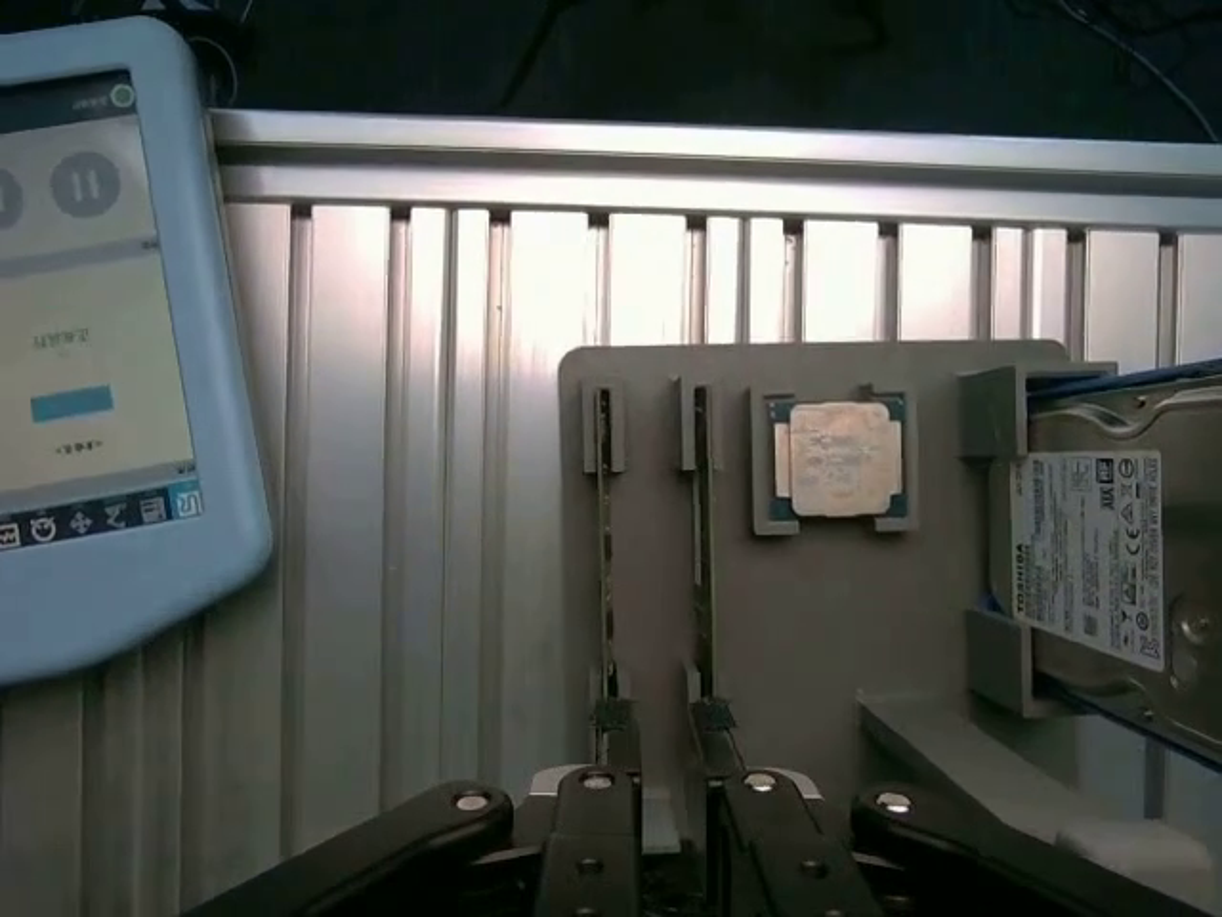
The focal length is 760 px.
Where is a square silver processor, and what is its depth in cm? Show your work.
Location: (846, 444)
Edge pixels: (778, 460), (902, 460)
Apparent size = 902 − 778 = 124 px
True size ≈ 4.8 cm
Depth = focal length × true size / apparent size = 760 × 4.8 / 124 = 29.4 cm
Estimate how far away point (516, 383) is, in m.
0.302
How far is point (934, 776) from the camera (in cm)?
23.6
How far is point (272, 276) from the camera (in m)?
0.299
